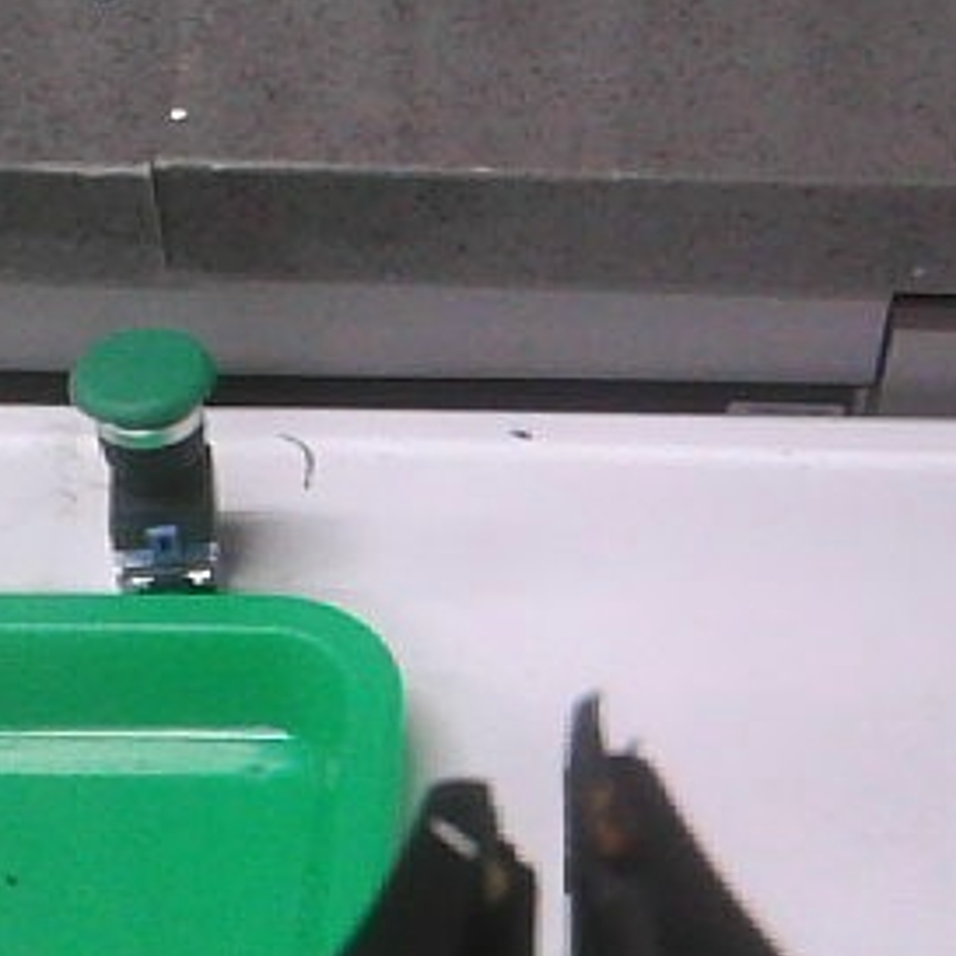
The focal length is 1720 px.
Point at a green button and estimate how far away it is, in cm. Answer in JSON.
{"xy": [141, 379], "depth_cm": 45.8}
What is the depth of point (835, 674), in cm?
48.1
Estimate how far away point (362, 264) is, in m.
0.52
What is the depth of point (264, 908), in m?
0.42
